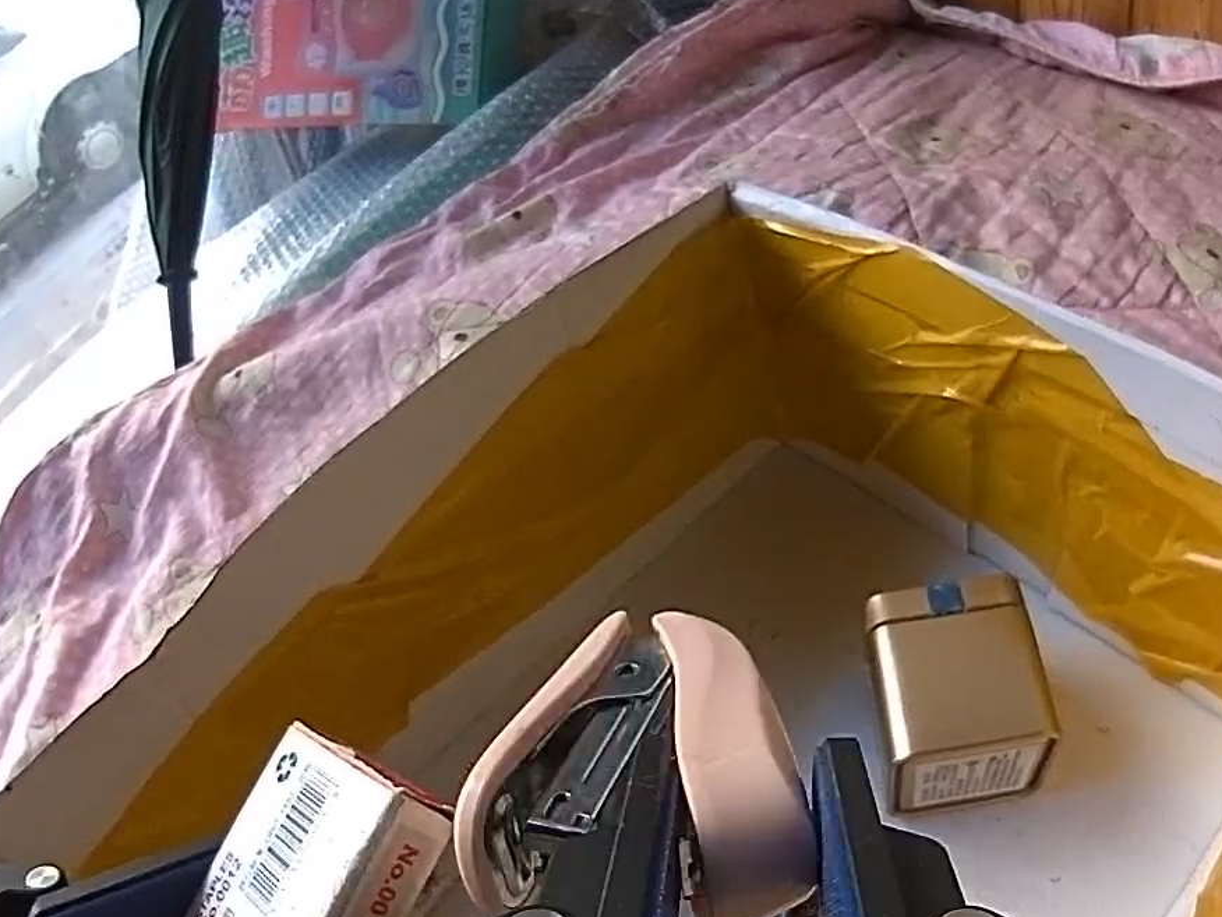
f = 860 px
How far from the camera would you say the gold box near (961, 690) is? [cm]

Roughly 21.9 cm.

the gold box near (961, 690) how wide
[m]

Something like 0.046 m.

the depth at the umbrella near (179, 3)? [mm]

431 mm or so.

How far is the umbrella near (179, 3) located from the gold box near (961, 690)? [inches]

Roughly 26.1 in.

